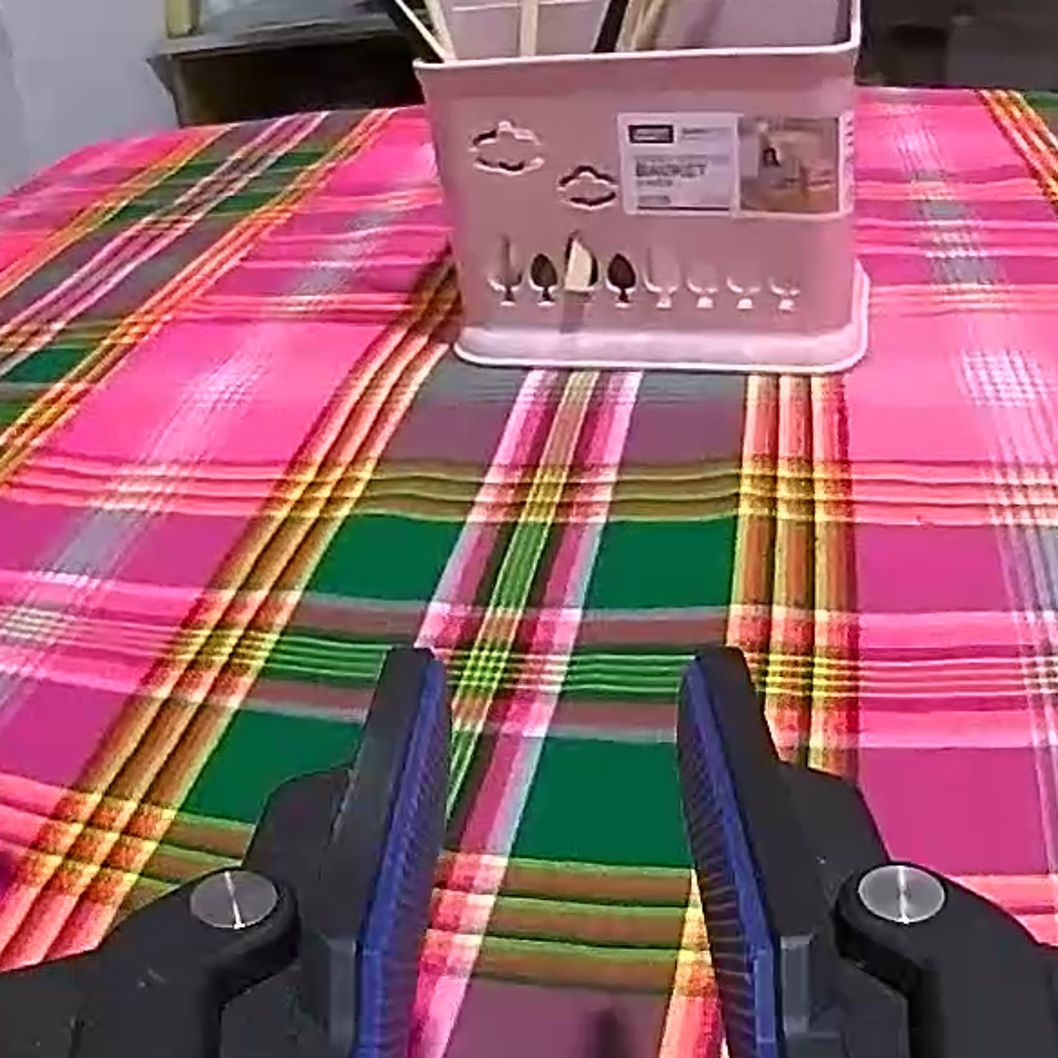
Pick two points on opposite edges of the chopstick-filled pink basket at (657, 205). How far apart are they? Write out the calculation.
True size ≈ 13.8 cm
Opposite edges: (438, 158), (852, 149)
Apparent size = √((852 − 438)² + (158 − 149)²) = 414 px
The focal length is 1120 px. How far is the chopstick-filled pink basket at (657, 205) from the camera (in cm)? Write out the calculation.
Distance = focal length × true size / apparent size = 1120 × 13.8 / 414 = 37.3 cm
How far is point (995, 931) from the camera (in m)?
0.071
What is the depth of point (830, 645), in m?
0.253
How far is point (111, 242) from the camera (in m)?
0.589
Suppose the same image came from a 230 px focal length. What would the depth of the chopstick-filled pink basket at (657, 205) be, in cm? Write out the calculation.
Distance = focal length × true size / apparent size = 230 × 13.8 / 414 = 7.7 cm
